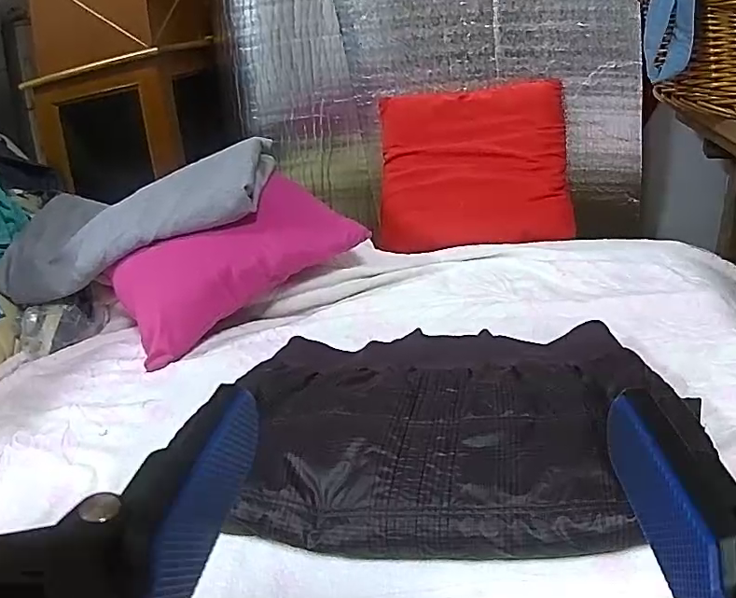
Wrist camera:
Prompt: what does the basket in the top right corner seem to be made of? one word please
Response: wicker

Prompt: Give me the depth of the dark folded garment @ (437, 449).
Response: 0.497 m.

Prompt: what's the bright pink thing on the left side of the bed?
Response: a pillow

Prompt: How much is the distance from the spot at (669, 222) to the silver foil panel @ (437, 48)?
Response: 0.699 m.

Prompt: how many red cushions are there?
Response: just one

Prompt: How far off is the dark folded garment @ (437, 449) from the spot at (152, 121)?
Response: 1.032 m.

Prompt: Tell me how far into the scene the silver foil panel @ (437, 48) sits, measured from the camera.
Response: 1.192 m.

